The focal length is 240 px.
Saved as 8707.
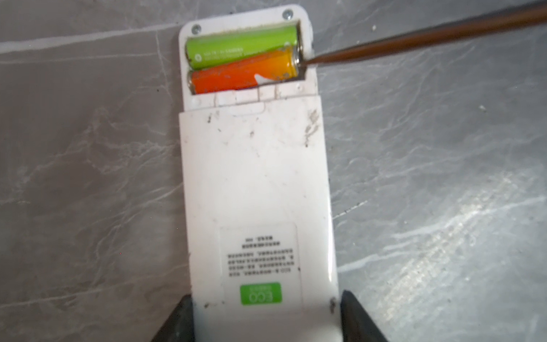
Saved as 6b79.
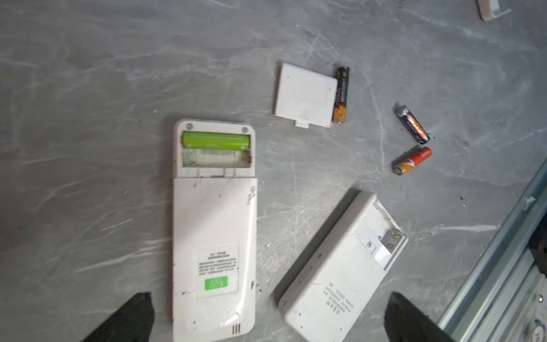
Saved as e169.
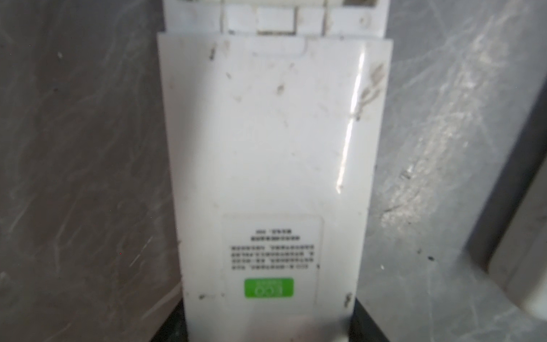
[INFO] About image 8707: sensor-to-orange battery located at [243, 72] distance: 3.6 inches
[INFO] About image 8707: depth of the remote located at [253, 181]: 3.5 inches
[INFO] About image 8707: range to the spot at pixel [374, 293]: 4.1 inches
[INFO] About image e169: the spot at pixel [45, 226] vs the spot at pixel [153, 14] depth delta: 1.0 inches
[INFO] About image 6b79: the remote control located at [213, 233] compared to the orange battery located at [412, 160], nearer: The remote control
